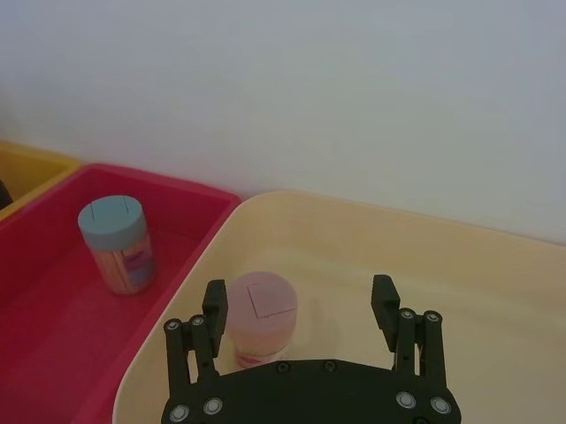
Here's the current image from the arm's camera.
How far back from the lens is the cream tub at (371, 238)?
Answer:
around 13.0 in
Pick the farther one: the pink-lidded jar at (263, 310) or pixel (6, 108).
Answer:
pixel (6, 108)
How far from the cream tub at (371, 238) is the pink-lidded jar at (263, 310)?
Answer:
around 6.0 in
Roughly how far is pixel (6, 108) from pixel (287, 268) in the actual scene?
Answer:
around 13.5 in
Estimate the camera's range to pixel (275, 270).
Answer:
around 13.7 in
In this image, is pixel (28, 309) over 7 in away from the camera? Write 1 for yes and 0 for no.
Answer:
1
